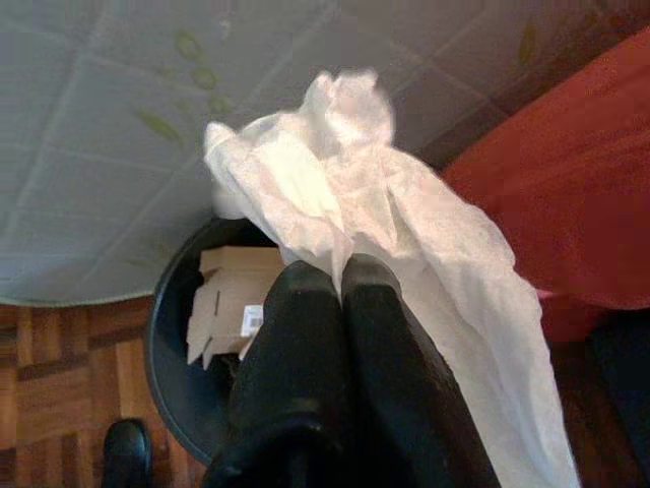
Compute the depth of the round black waste bin at (177,306) in camera coordinates. (Unit: millimetres)
462
Say the depth of the crumpled white tissue at (355,204). (Unit: millimetres)
107
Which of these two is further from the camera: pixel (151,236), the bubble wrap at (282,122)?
not in frame
